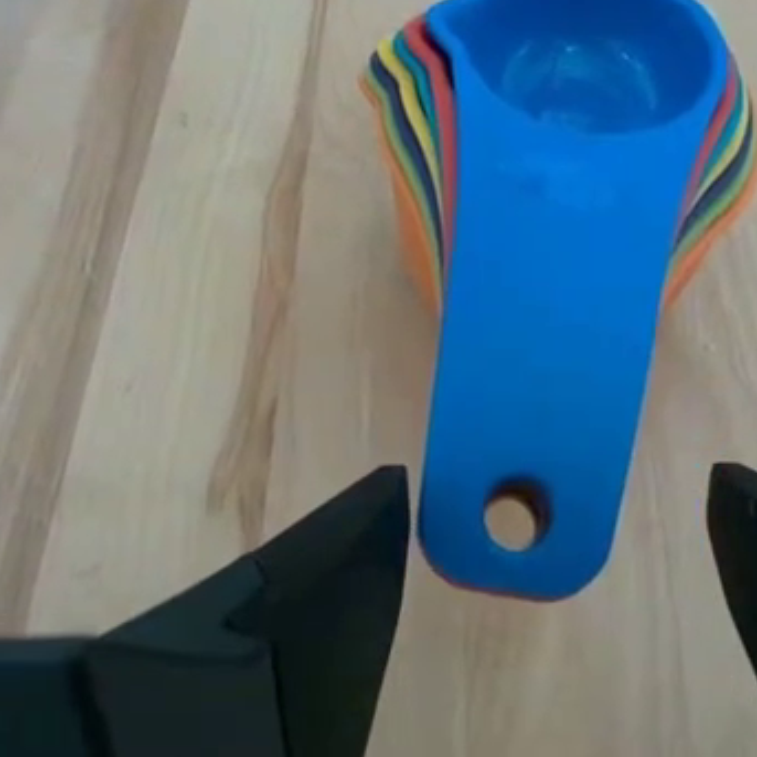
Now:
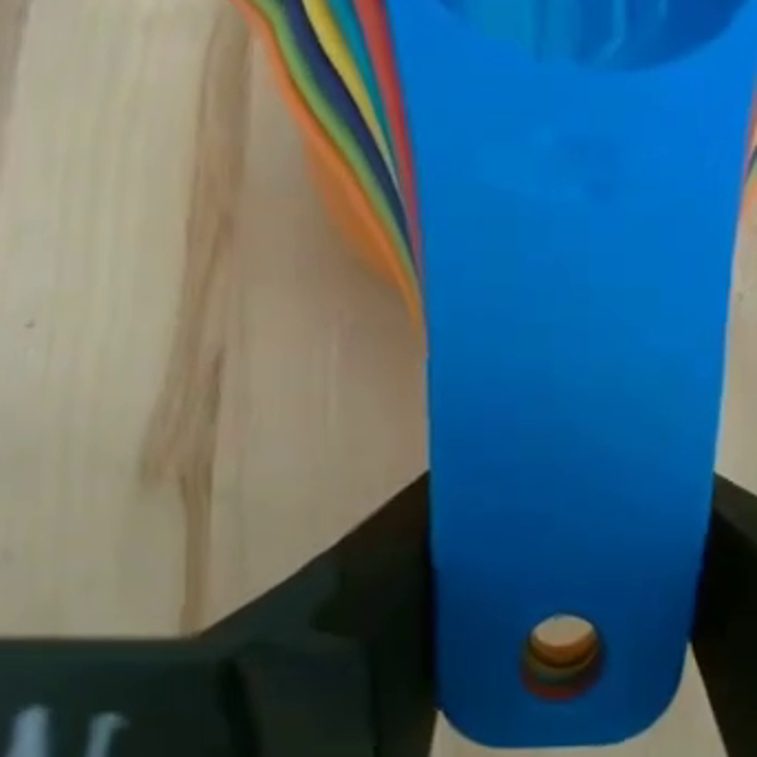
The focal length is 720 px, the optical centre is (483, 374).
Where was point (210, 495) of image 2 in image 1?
[263, 517]
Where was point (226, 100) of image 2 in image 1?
[282, 226]
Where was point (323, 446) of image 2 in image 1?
[356, 476]
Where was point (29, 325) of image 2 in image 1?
[127, 391]
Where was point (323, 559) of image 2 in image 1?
on the gripper
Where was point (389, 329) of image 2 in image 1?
[409, 384]
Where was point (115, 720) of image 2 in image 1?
on the gripper
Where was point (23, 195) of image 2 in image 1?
[128, 299]
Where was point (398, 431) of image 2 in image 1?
[418, 462]
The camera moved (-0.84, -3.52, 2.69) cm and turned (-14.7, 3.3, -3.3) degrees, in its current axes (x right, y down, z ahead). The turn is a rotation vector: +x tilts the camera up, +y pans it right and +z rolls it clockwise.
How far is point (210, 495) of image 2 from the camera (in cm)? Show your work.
Match in image 1: (263, 517)
Lens distortion: small
Without the rotation = (263, 517) rotated by (14.7, -3.3, 3.3) degrees = (218, 317)
Disparity in y = 317 − 495 = -178 px
Pixels from centre = 317 − 374 = -57 px
Depth = (focal length × move down − pixels from centre × move ahead) ÷ disparity = (720 × (-3.52) − (-57) × 2.69) ÷ (-178) = (-2534.4 − (-153.33)) ÷ (-178) = -2381.07 ÷ (-178) = 13.4 cm
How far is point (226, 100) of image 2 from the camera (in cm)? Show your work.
Match in image 1: (282, 226)
Lens distortion: small
Without the rotation = (282, 226) rotated by (14.7, -3.3, 3.3) degrees = (230, -2)
Disparity in y = -2 − 100 = -102 px
Pixels from centre = -2 − 374 = -376 px
Depth = (focal length × move down − pixels from centre × move ahead) ÷ disparity = (720 × (-3.52) − (-376) × 2.69) ÷ (-102) = (-2534.4 − (-1011.44)) ÷ (-102) = -1522.96 ÷ (-102) = 14.9 cm
